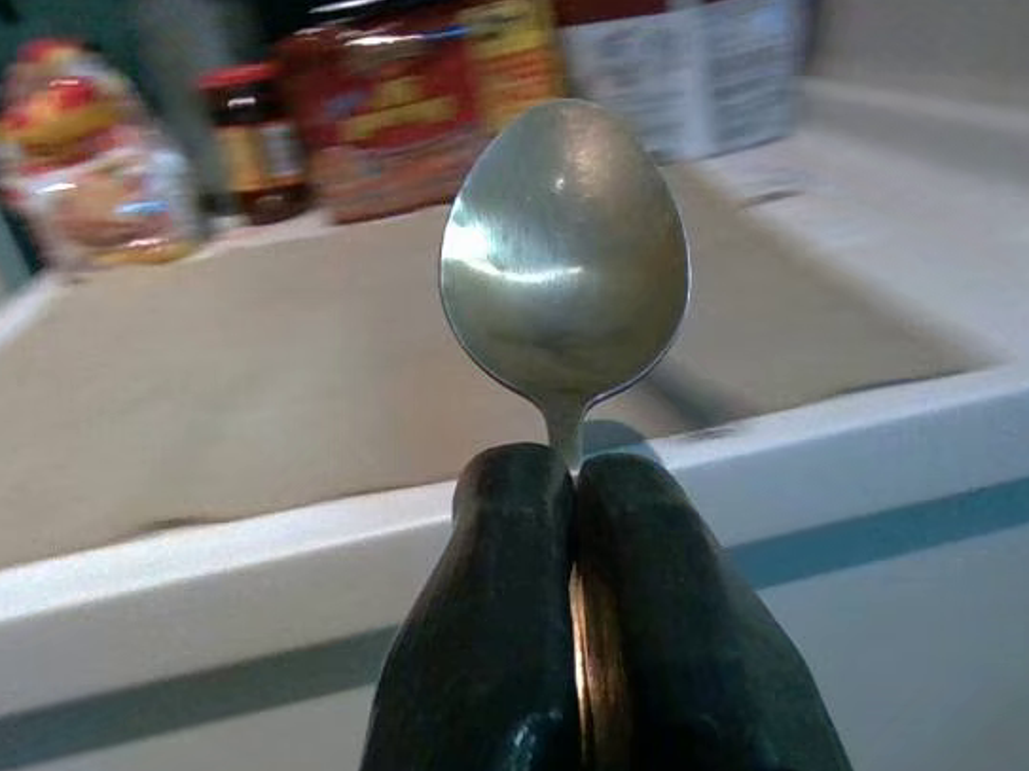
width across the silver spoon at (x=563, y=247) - 4.6 cm.
